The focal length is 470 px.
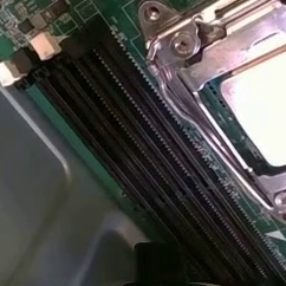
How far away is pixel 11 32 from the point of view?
0.166m

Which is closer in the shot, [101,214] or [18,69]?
[18,69]

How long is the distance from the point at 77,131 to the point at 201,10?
0.069 metres

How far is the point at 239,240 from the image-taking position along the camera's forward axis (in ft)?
0.644

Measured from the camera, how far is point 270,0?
0.427ft

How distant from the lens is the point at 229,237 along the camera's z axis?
197mm

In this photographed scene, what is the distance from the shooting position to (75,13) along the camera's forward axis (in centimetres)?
15.5

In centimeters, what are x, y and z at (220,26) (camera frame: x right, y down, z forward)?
(2.3, -3.5, 13.8)

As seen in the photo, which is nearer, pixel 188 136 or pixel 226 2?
pixel 226 2

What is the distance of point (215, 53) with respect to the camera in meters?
0.143

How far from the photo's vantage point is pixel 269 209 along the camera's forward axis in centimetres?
17.9

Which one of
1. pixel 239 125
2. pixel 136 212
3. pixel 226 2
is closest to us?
pixel 226 2

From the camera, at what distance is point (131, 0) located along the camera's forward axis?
0.482 ft

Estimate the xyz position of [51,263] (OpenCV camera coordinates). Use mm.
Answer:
(-33, 43, 166)

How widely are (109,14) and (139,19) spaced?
0.033ft

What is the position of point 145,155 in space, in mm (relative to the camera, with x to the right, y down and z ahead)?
(1, 5, 179)

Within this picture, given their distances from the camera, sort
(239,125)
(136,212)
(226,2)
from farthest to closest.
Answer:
(136,212) → (239,125) → (226,2)

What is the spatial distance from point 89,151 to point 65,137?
1.1 cm

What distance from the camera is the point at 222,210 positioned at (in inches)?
7.44

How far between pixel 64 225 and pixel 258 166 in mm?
75

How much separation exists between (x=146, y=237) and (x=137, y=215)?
1.5 centimetres

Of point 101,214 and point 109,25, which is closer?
point 109,25
